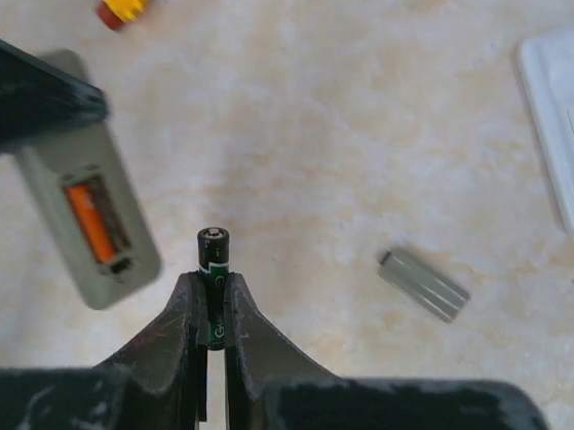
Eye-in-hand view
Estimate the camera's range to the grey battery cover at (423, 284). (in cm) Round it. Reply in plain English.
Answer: The camera sees the grey battery cover at (423, 284) at a depth of 31 centimeters.
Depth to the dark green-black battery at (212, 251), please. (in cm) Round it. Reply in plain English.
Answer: The camera sees the dark green-black battery at (212, 251) at a depth of 13 centimeters.
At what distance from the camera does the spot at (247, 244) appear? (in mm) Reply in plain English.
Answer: In camera coordinates, the spot at (247, 244) has a depth of 351 millimeters.
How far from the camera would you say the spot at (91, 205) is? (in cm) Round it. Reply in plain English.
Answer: The camera is separated from the spot at (91, 205) by 21 centimeters.
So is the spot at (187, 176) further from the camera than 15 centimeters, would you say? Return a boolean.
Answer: true
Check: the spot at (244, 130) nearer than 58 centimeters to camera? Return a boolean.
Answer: true
